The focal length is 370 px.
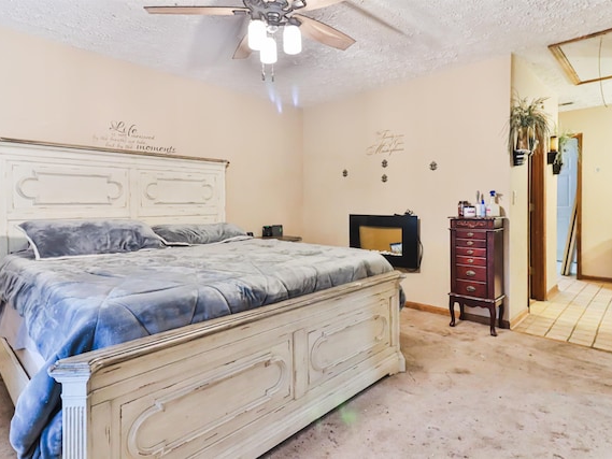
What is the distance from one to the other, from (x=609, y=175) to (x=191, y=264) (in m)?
5.85

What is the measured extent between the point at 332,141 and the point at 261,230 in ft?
4.79

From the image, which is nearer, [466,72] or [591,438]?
[591,438]

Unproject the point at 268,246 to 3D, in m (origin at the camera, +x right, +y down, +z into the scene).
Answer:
(-0.30, 0.14, 2.90)

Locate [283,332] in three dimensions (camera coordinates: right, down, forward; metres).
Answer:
(-0.10, 0.48, 1.71)

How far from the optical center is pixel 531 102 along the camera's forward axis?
375cm

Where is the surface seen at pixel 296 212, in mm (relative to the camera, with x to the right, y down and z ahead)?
(-135, -235, 5073)

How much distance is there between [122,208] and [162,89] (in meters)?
1.27

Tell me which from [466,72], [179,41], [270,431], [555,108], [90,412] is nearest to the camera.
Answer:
[90,412]

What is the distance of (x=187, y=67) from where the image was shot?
3.50 metres

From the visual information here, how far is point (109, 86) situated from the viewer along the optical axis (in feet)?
10.7

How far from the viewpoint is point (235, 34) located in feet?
9.41

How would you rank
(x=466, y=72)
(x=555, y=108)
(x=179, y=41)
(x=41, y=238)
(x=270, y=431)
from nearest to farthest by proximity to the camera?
(x=270, y=431)
(x=41, y=238)
(x=179, y=41)
(x=466, y=72)
(x=555, y=108)

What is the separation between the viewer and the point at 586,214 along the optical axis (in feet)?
17.6

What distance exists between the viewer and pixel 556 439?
69.1 inches

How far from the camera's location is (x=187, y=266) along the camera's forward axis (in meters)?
2.03

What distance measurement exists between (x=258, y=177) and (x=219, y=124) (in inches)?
31.2

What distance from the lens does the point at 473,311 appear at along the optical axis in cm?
359

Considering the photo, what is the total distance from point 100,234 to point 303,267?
1.61 m

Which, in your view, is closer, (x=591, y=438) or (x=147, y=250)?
(x=591, y=438)

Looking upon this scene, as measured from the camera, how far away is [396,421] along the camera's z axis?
1.91m

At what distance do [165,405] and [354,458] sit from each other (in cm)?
87

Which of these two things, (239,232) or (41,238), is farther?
(239,232)
